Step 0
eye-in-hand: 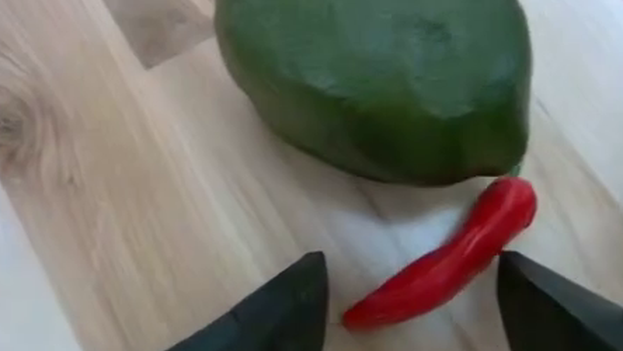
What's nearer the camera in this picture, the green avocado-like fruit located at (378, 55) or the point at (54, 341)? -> The green avocado-like fruit located at (378, 55).
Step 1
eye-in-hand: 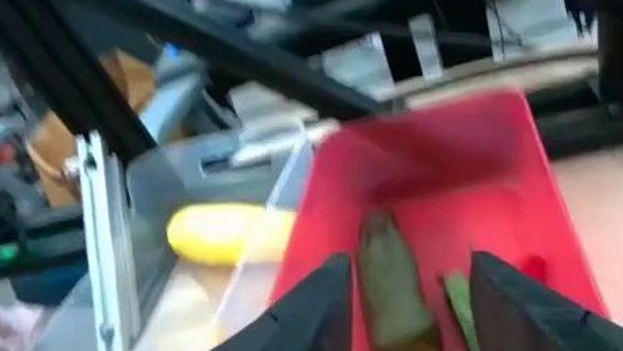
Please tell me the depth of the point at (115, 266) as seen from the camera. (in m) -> 0.315 meters.
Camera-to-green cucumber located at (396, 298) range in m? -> 0.208 meters.
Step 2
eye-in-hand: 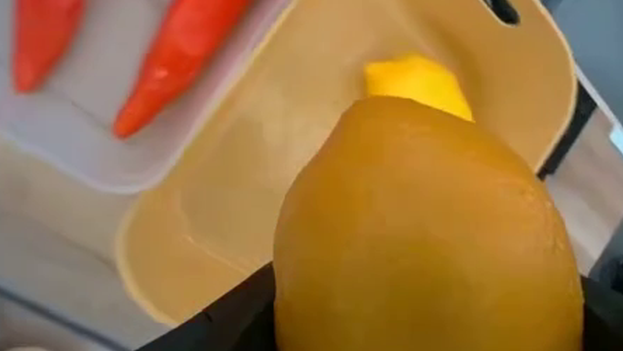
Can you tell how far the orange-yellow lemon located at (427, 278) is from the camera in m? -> 0.064 meters.
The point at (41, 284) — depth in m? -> 0.234 meters.
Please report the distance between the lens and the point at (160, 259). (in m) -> 0.198 meters.
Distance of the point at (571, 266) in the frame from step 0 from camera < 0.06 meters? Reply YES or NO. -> NO.
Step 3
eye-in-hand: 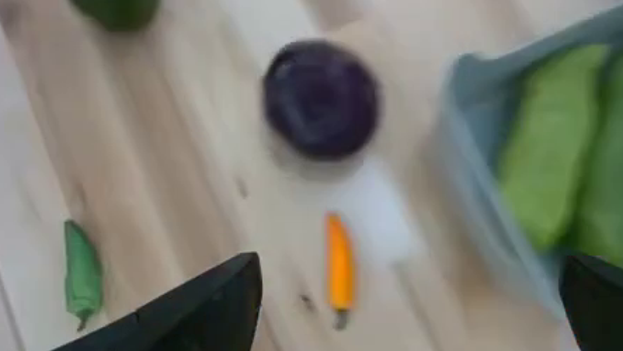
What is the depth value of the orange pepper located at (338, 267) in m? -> 0.252 meters.
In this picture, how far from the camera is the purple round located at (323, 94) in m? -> 0.231 meters.
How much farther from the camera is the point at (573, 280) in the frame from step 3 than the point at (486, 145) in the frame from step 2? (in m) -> 0.021 meters.
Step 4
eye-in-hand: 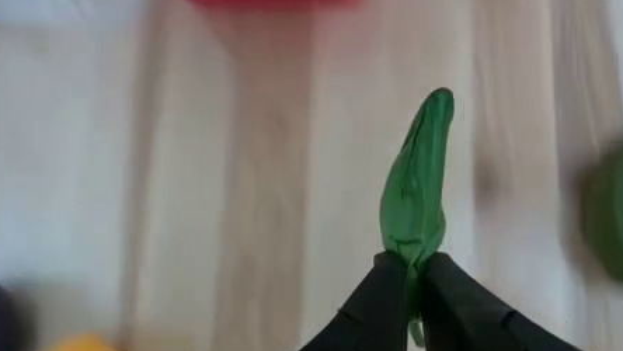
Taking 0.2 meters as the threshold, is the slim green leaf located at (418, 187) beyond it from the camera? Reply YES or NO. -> NO.
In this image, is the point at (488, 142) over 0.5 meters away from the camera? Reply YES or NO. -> NO.
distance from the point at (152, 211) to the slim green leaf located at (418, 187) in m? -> 0.199 meters.
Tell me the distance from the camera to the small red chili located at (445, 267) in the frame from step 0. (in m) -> 0.097 meters.
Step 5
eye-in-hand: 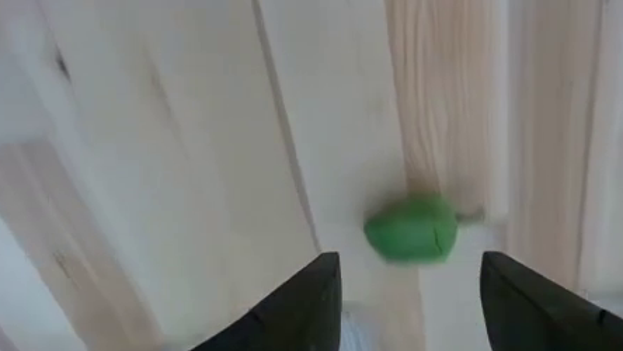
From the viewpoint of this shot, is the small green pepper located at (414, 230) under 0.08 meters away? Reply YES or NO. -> NO.
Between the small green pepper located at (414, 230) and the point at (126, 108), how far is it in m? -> 0.122 meters.
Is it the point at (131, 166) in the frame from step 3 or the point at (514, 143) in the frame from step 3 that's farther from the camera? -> The point at (131, 166) in the frame from step 3.
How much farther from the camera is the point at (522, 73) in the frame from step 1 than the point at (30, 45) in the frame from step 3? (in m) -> 0.086 meters.
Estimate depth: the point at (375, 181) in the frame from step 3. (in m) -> 0.274 meters.
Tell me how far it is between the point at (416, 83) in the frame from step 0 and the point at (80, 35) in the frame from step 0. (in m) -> 0.098 meters.
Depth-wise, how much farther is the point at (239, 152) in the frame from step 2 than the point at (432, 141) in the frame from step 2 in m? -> 0.178 meters.
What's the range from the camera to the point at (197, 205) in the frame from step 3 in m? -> 0.277 meters.
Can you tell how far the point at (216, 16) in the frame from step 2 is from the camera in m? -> 0.213 meters.
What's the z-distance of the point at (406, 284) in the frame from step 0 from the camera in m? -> 0.098 meters.
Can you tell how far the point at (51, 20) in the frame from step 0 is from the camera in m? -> 0.133 meters.
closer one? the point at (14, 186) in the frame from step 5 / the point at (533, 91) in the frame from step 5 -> The point at (533, 91) in the frame from step 5.
